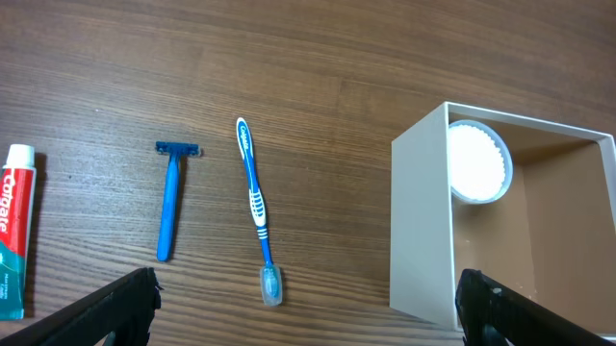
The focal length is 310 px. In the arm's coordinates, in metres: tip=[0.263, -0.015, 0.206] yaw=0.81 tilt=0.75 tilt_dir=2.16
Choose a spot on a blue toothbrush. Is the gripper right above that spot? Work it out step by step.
Blue toothbrush: pixel (270, 270)
Going straight down, the gripper lands at: (263, 269)
Gap right in the picture: about 0.007 m
Gap up in the picture: about -0.002 m
Picture right, in the arm's axes = (cos(yaw), sin(yaw)) = (cos(0.81), sin(0.81)) = (0.689, 0.724)
Picture up, in the arm's axes = (-sin(yaw), cos(yaw)) = (-0.724, 0.689)
Move = gap right * picture right + gap up * picture up = 0.007 * (0.689, 0.724) + (-0.002) * (-0.724, 0.689) = (0.006, 0.004) m
Goal = tip + move = (0.263, -0.015) + (0.006, 0.004) = (0.269, -0.011) m
Length of the move = sqrt(0.006^2 + 0.004^2) = 0.007 m
Lined up (within 0.02 m)? 0.007 < 0.02, so yes
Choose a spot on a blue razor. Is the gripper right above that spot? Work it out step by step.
Blue razor: pixel (178, 149)
Going straight down, the gripper lands at: (263, 269)
Gap right in the picture: about -0.086 m
Gap up in the picture: about 0.111 m
Picture right, in the arm's axes = (cos(yaw), sin(yaw)) = (cos(0.81), sin(0.81)) = (0.689, 0.724)
Picture up, in the arm's axes = (-sin(yaw), cos(yaw)) = (-0.724, 0.689)
Move = gap right * picture right + gap up * picture up = -0.086 * (0.689, 0.724) + 0.111 * (-0.724, 0.689) = (-0.140, 0.014) m
Goal = tip + move = (0.263, -0.015) + (-0.140, 0.014) = (0.123, -0.001) m
Length of the move = sqrt((-0.140)^2 + 0.014^2) = 0.141 m
Lined up (within 0.02 m)? 0.141 >= 0.02, so no
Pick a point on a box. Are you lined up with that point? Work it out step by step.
Box: pixel (535, 238)
Going straight down, the gripper lands at: (263, 269)
Gap right in the picture: about 0.318 m
Gap up in the picture: about 0.034 m
Picture right, in the arm's axes = (cos(yaw), sin(yaw)) = (cos(0.81), sin(0.81)) = (0.689, 0.724)
Picture up, in the arm's axes = (-sin(yaw), cos(yaw)) = (-0.724, 0.689)
Move = gap right * picture right + gap up * picture up = 0.318 * (0.689, 0.724) + 0.034 * (-0.724, 0.689) = (0.194, 0.254) m
Goal = tip + move = (0.263, -0.015) + (0.194, 0.254) = (0.457, 0.239) m
Length of the move = sqrt(0.194^2 + 0.254^2) = 0.320 m
Lined up (within 0.02 m)? 0.320 >= 0.02, so no
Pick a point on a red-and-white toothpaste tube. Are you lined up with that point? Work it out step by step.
Red-and-white toothpaste tube: pixel (17, 181)
Going straight down, the gripper lands at: (263, 269)
Gap right in the picture: about -0.210 m
Gap up in the picture: about 0.070 m
Picture right, in the arm's axes = (cos(yaw), sin(yaw)) = (cos(0.81), sin(0.81)) = (0.689, 0.724)
Picture up, in the arm's axes = (-sin(yaw), cos(yaw)) = (-0.724, 0.689)
Move = gap right * picture right + gap up * picture up = -0.210 * (0.689, 0.724) + 0.070 * (-0.724, 0.689) = (-0.195, -0.104) m
Goal = tip + move = (0.263, -0.015) + (-0.195, -0.104) = (0.068, -0.119) m
Length of the move = sqrt((-0.195)^2 + (-0.104)^2) = 0.221 m
Lined up (within 0.02 m)? 0.221 >= 0.02, so no
